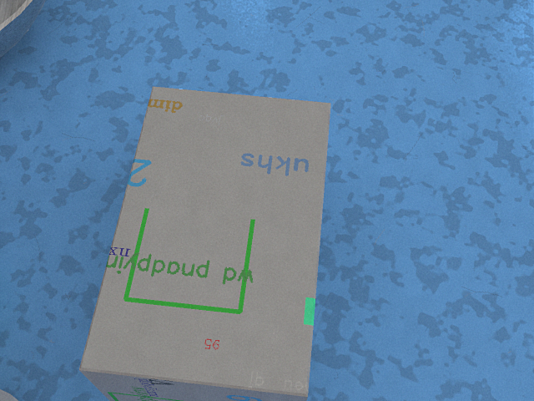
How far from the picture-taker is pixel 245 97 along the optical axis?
0.278 metres

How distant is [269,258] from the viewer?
0.240 meters

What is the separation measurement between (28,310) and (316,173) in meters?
0.152

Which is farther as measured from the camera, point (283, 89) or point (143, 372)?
point (283, 89)

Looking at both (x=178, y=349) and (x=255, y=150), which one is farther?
(x=255, y=150)

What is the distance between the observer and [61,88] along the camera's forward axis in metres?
0.361

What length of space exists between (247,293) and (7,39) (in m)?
0.199

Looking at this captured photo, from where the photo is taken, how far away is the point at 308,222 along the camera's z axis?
24.7 centimetres

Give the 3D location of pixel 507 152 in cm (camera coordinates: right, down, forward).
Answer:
(13.1, -2.6, 34.1)

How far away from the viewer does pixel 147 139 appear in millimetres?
266

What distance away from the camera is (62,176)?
331 millimetres

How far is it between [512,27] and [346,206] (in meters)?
0.169

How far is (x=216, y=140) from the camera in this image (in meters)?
0.266

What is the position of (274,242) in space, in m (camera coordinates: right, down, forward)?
(0.003, 0.016, 0.243)

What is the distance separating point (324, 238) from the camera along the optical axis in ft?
1.032

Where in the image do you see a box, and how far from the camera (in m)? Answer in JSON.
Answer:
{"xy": [214, 253], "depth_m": 0.240}

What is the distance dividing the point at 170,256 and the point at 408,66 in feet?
0.672
